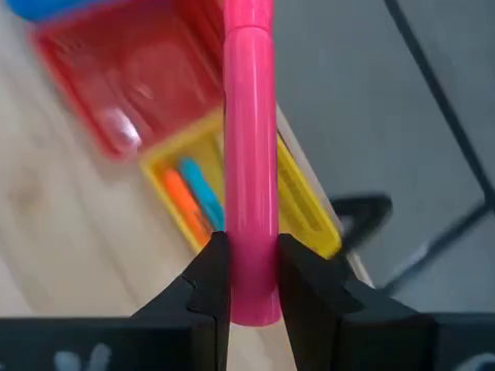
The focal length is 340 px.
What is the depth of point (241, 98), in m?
0.10
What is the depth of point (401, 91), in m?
1.52
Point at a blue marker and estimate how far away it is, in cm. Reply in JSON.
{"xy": [189, 169], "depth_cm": 30.6}
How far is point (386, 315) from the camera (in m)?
0.06
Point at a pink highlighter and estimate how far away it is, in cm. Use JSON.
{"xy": [251, 122], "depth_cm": 10.2}
